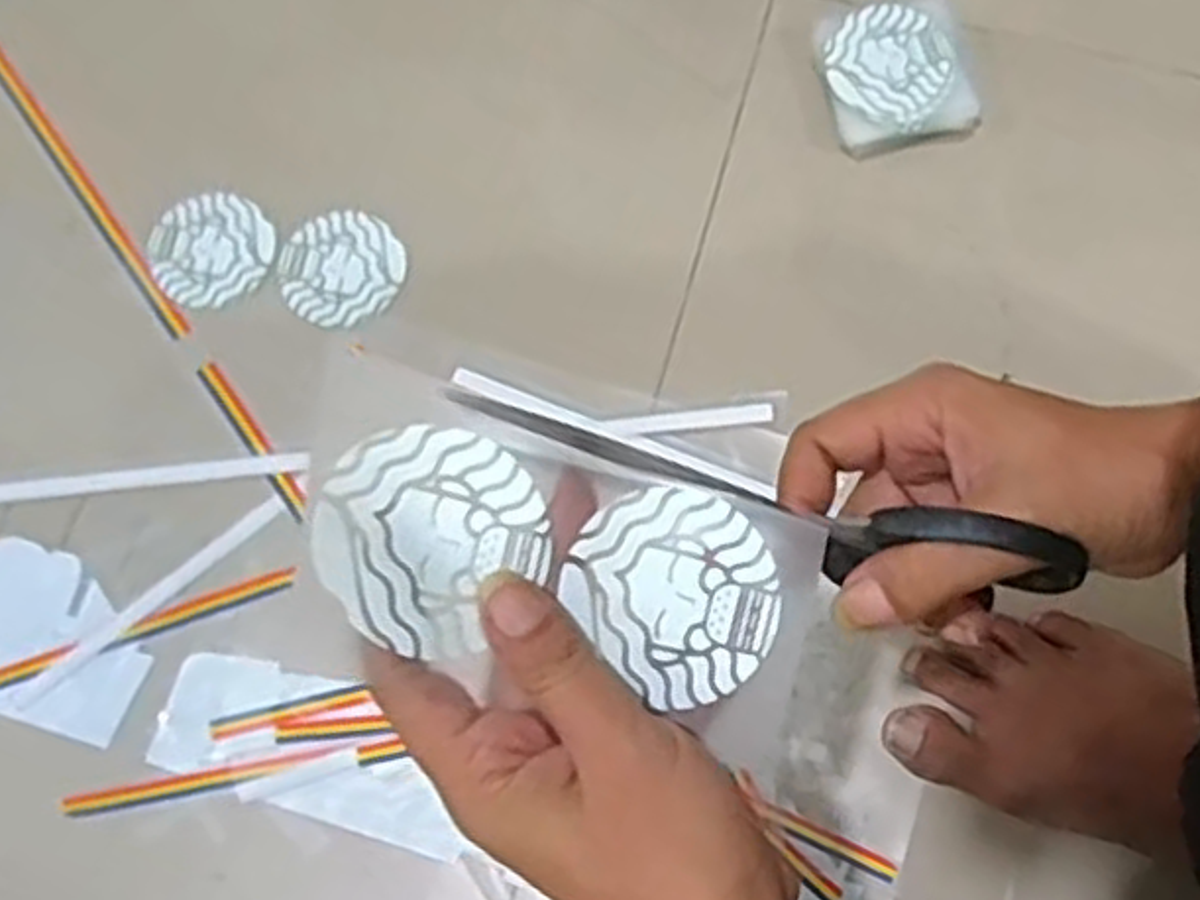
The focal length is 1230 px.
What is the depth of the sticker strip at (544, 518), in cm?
37.0
